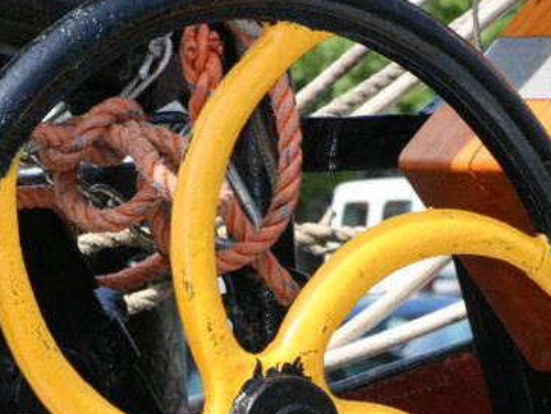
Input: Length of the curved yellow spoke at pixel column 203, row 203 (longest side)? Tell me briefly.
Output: 0.22 meters.
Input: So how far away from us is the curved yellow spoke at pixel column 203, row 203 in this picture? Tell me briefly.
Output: 1.40 meters, roughly.
